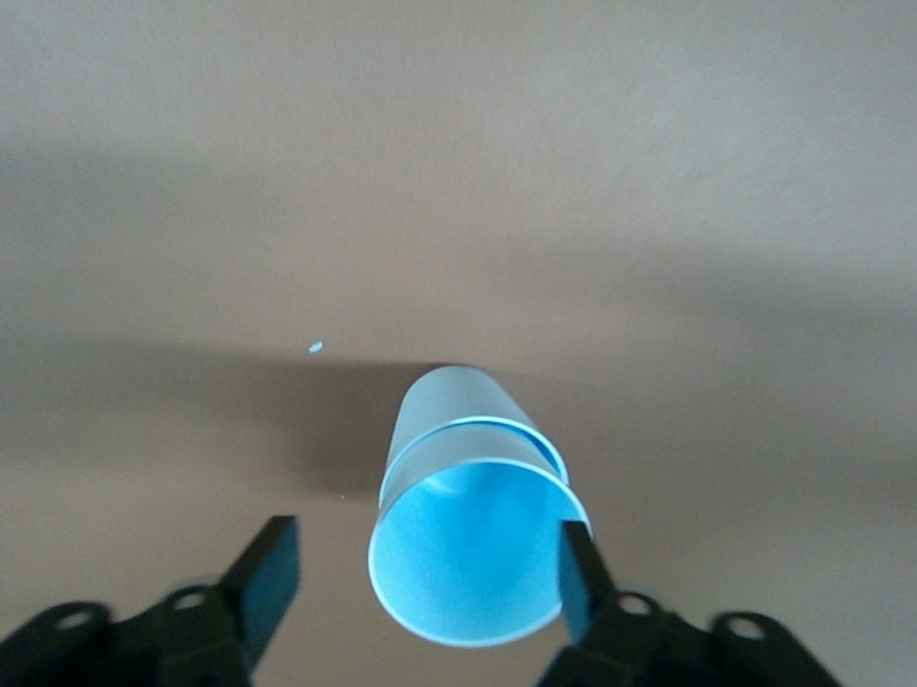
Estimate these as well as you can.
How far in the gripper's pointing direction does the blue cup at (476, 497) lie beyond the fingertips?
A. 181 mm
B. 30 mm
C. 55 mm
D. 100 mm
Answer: D. 100 mm
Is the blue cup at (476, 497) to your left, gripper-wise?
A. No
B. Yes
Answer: A. No
